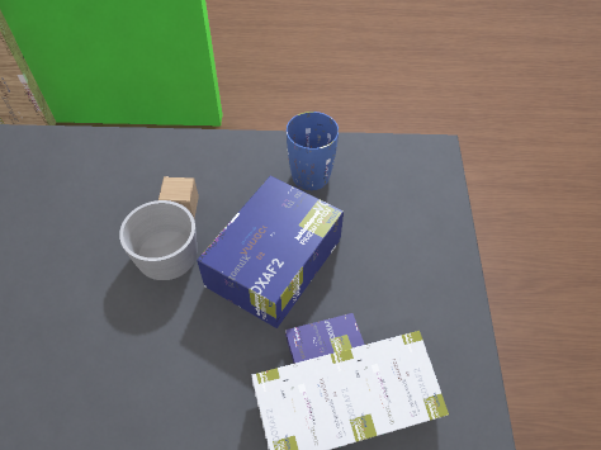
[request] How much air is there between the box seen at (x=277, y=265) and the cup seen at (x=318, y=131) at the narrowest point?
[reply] 35 mm
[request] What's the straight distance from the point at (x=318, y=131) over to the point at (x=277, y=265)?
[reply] 193 mm
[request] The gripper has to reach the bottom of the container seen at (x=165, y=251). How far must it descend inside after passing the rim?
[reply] 44 mm
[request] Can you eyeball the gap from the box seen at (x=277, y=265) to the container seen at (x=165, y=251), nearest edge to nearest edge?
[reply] 21 mm
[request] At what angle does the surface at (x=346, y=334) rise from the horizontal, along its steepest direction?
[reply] 0 deg
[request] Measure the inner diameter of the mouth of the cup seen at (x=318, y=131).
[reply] 55 mm
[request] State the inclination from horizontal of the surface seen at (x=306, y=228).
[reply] 0 deg
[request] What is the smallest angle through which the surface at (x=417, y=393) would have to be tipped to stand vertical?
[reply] 77 deg
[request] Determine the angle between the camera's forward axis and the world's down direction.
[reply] 36 deg
